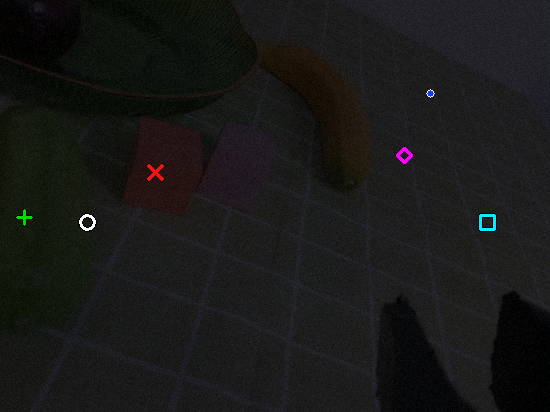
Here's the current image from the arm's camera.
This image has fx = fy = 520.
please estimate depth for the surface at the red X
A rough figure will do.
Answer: About 11 inches.
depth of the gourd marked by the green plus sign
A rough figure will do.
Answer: About 8 inches.
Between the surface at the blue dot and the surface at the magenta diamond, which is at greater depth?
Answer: The surface at the blue dot.
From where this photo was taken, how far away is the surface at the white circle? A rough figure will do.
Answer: About 9 inches.
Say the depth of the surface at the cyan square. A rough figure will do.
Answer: About 17 inches.
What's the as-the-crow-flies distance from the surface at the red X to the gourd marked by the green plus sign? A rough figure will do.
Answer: About 3 inches.
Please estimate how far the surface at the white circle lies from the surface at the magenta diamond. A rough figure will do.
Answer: About 12 inches.
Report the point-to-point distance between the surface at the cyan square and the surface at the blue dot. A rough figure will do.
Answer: About 9 inches.
